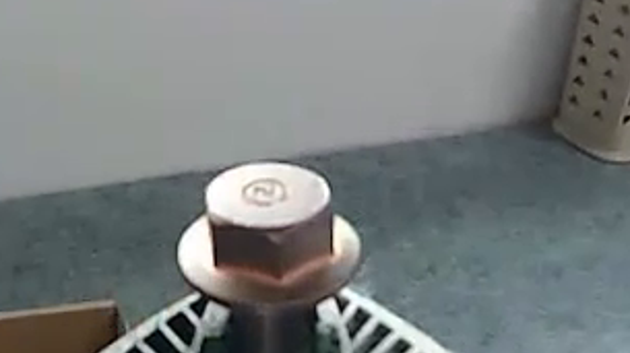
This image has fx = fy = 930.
(1) What's the distance from my viewpoint to the bolt located at column 269, row 209?
a) 63 mm b) 34 mm c) 117 mm
Solution: c) 117 mm
(2) Across, is the bolt located at column 269, row 209 bigger than 30 mm?
a) Yes b) No
Solution: b) No
